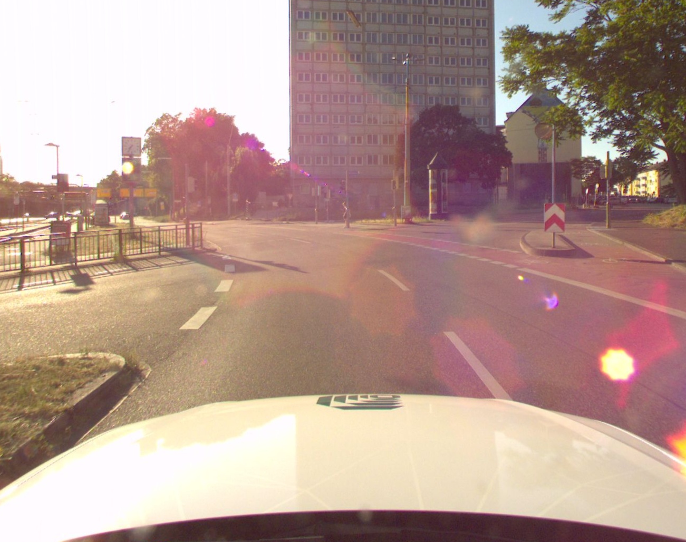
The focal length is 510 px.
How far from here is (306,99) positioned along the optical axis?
65.1 m

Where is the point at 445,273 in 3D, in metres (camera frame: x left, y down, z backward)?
(-2.19, 0.03, -10.95)

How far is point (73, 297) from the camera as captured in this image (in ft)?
31.8

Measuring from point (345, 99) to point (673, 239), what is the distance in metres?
55.9

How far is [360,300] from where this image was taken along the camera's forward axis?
831cm

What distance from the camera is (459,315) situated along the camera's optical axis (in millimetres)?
7019

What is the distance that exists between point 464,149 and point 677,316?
150 feet

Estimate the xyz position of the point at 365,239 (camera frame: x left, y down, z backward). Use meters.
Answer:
(-0.95, -1.35, -21.33)

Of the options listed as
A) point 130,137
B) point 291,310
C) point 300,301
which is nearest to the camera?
point 291,310

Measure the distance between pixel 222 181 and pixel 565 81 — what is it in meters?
54.4

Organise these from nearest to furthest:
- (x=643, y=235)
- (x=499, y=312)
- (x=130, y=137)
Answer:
(x=499, y=312), (x=643, y=235), (x=130, y=137)

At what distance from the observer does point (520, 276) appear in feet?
32.8

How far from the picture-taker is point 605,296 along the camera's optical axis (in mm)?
7882

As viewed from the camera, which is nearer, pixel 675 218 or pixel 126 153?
pixel 675 218

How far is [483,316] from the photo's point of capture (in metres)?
6.94

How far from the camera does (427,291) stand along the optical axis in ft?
29.2

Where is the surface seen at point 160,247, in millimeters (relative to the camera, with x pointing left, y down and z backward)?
(7036, -945, -19862)

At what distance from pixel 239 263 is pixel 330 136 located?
5470 cm

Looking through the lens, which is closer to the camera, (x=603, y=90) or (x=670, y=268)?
(x=670, y=268)

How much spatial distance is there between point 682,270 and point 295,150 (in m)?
59.0

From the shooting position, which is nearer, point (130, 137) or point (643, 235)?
point (643, 235)

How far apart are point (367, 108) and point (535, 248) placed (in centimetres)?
5666

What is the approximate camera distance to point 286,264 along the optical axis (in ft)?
44.2
